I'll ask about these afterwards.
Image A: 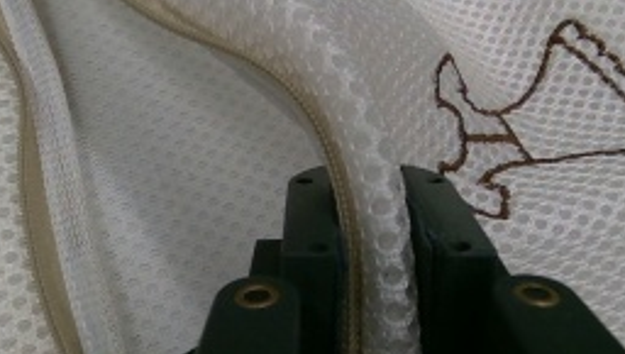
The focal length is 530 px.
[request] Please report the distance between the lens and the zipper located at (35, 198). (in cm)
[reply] 11.6 cm
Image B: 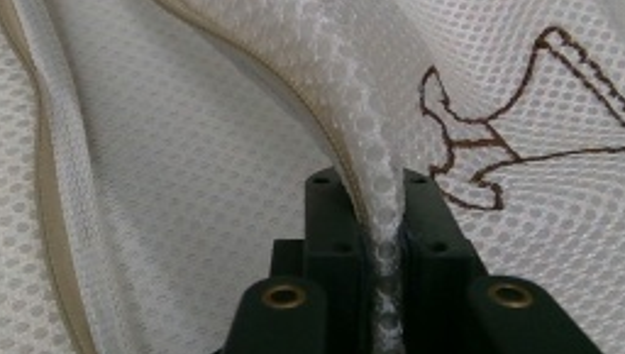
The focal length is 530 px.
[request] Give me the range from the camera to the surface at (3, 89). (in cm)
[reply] 13.8 cm
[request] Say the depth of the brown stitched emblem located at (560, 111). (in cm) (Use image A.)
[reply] 17.8 cm
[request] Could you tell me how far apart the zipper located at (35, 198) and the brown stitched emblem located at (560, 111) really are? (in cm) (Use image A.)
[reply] 16.0 cm
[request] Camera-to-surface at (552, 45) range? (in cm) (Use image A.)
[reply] 18.3 cm
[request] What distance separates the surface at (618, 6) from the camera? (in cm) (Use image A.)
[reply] 17.5 cm
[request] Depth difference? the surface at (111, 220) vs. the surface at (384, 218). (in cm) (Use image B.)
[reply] 4.1 cm
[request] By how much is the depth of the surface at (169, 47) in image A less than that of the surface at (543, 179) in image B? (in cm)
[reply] 2.5 cm
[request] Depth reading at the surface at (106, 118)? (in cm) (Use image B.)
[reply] 14.6 cm
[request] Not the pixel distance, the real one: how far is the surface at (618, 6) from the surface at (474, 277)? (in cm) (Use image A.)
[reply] 14.9 cm
